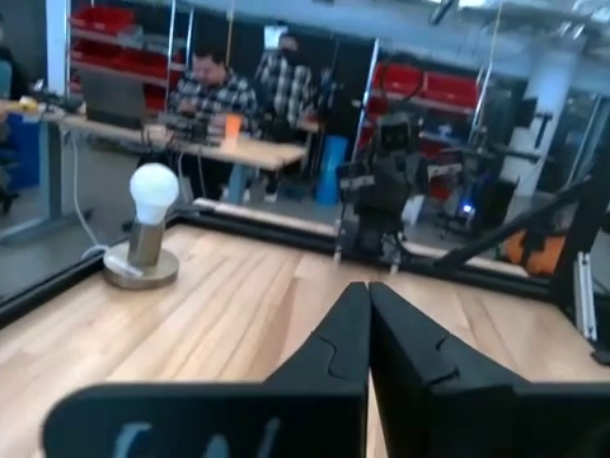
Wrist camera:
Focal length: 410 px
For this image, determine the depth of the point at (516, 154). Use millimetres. 3719 mm
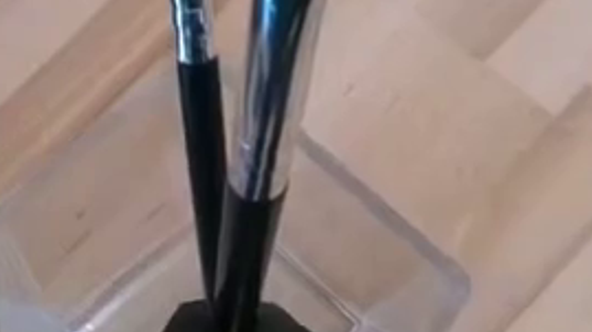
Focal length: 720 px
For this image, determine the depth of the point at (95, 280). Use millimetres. 177 mm
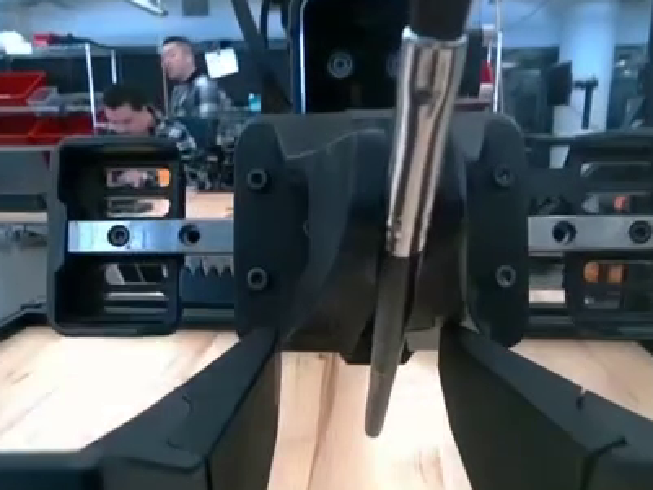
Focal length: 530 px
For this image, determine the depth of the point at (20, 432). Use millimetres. 417 mm
